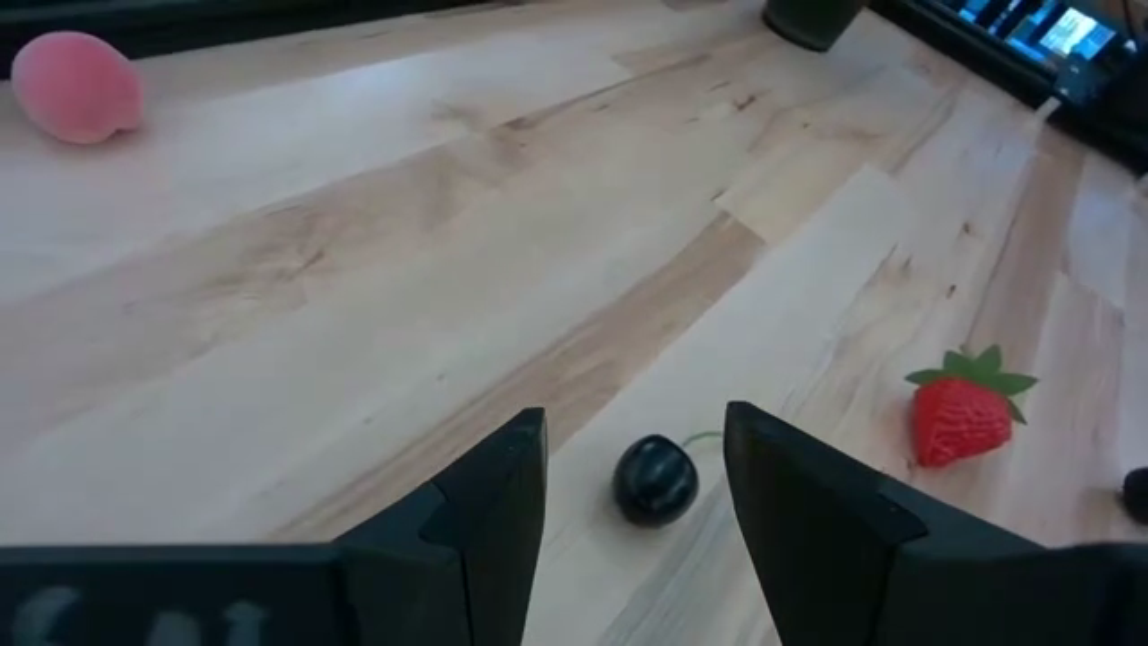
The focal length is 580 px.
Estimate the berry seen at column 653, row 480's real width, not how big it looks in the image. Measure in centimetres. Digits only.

2.5

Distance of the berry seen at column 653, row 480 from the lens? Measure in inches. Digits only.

6.5

